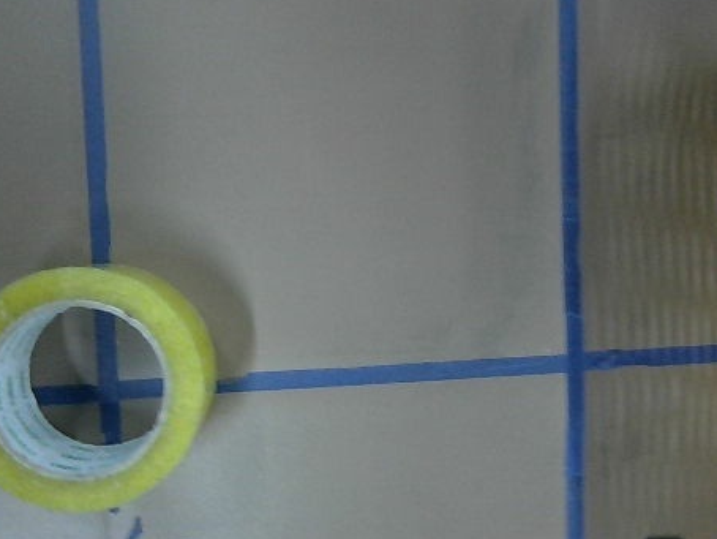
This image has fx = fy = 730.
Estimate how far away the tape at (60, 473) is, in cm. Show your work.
Physical span: about 10.9 cm
Edges: (82, 267), (82, 509)
Span in the image = 509 - 267 = 242 px
Distance from the camera = focal length * physical span / span in the image = 730 * 10.9 / 242 = 32.9 cm
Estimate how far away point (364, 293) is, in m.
0.382
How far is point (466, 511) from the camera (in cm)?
39.4
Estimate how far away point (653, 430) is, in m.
0.397
